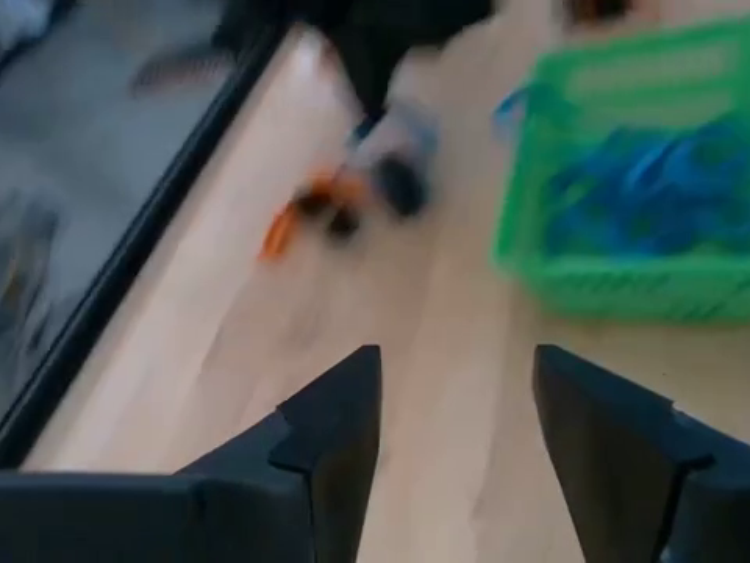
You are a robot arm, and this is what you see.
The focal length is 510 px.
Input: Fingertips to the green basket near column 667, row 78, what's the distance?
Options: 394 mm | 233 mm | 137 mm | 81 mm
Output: 233 mm
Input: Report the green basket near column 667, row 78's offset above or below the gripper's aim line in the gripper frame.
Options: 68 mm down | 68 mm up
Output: 68 mm up
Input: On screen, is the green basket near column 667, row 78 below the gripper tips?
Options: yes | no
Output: no
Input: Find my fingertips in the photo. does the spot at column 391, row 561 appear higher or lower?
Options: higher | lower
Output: lower
